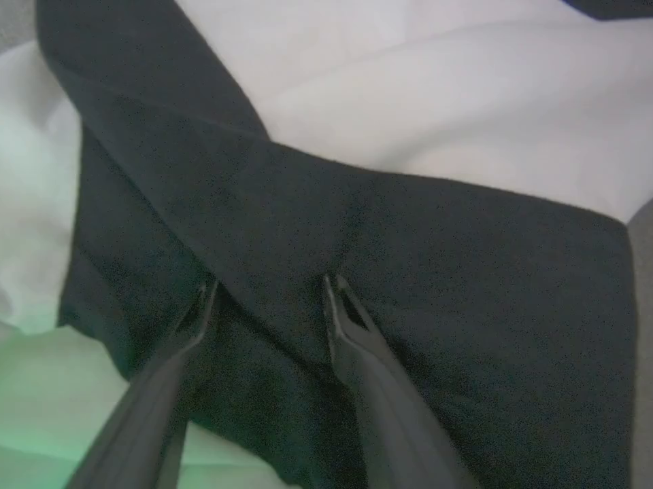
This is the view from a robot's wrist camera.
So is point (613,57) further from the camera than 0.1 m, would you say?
yes

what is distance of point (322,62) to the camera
0.129 m

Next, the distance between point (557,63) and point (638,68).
0.037 m

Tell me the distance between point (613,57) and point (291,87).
0.122 m

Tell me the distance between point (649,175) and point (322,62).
0.133 m

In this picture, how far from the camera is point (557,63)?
0.126 m

